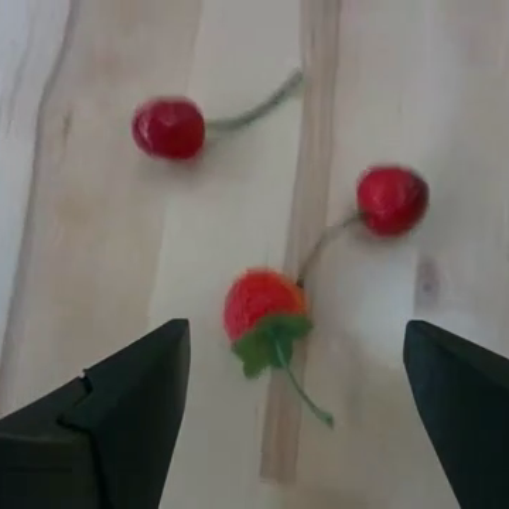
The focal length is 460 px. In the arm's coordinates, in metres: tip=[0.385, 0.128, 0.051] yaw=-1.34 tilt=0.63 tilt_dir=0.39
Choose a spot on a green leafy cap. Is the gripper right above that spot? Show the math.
Green leafy cap: pixel (270, 344)
Going straight down, the gripper lands at: (303, 352)
Gap right in the picture: about -0.010 m
Gap up in the picture: about 0.001 m
Picture right, in the arm's axes = (cos(yaw), sin(yaw)) = (cos(-1.34), sin(-1.34)) = (0.229, -0.973)
Picture up, in the arm's axes = (-sin(yaw), cos(yaw)) = (0.973, 0.229)
Move = gap right * picture right + gap up * picture up = -0.010 * (0.229, -0.973) + 0.001 * (0.973, 0.229) = (-0.001, 0.010) m
Target = tip + move = (0.385, 0.128) + (-0.001, 0.010) = (0.384, 0.138) m
Length of the move = sqrt((-0.001)^2 + 0.010^2) = 0.010 m
Lined up (within 0.02 m)? 0.010 < 0.02, so yes
